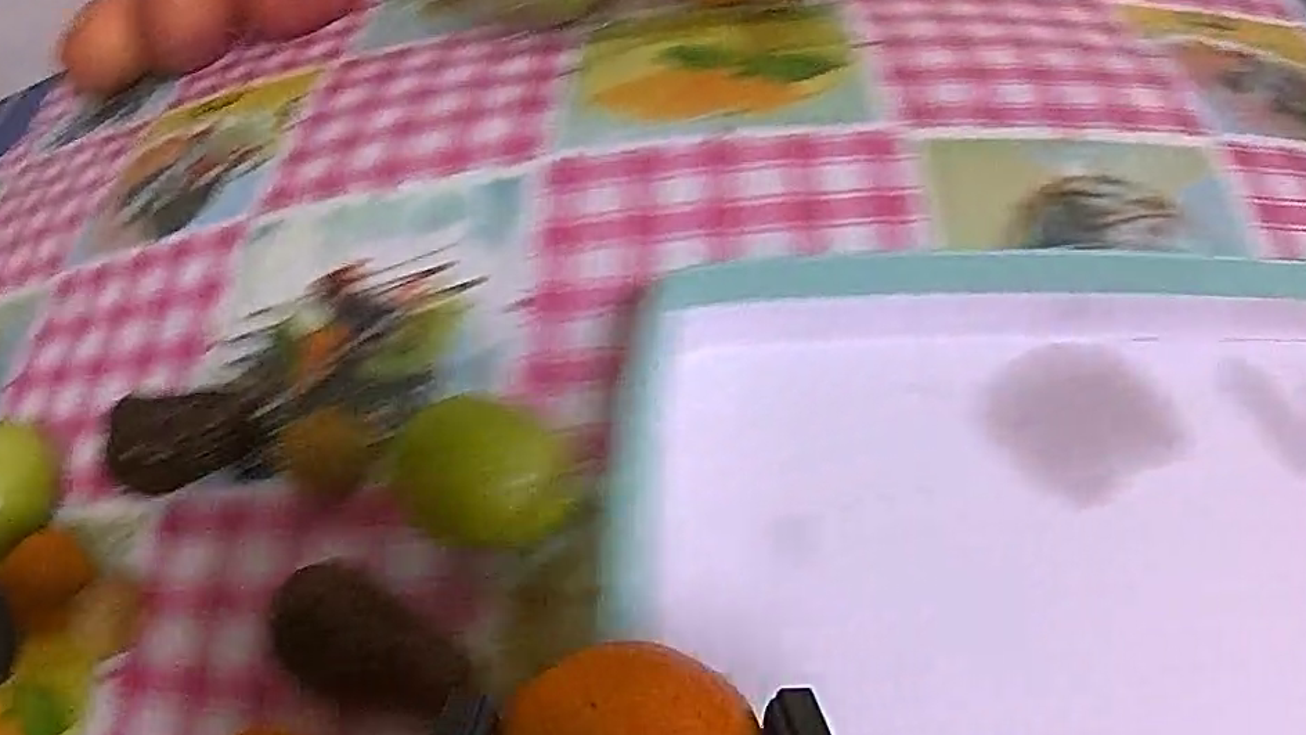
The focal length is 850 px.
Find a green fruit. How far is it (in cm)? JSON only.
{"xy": [484, 476], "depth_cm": 19.6}
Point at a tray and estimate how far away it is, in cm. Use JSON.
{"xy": [1222, 583], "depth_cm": 17.3}
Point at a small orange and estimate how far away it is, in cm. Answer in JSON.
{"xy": [46, 565], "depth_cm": 22.1}
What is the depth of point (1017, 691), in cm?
17.5
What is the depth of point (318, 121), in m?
0.336
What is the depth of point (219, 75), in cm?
40.3
